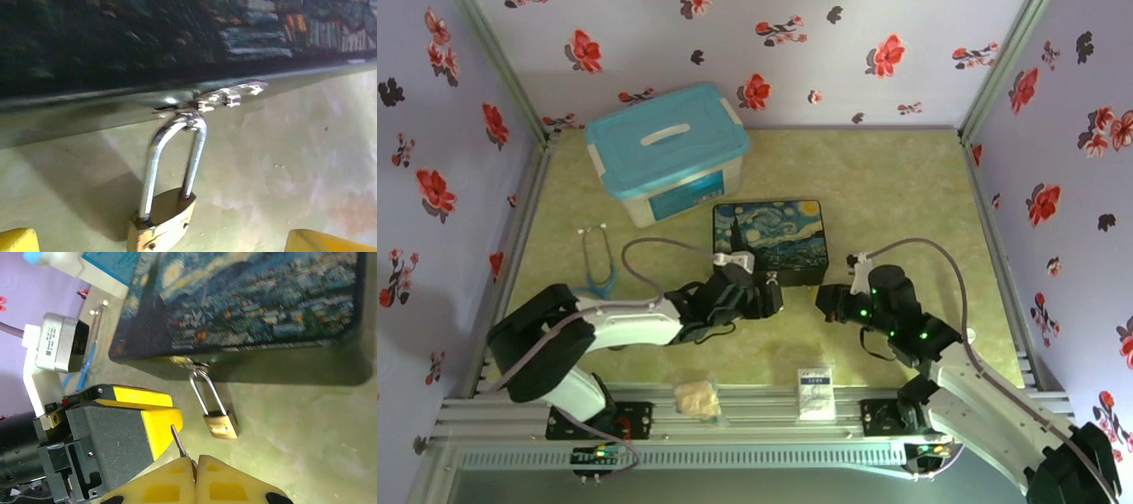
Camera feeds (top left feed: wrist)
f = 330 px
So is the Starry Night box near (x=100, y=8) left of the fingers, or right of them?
left
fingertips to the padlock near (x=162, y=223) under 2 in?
Yes.
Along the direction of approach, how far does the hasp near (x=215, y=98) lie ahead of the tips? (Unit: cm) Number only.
0.7
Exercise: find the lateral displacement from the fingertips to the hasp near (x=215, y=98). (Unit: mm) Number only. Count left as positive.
-14
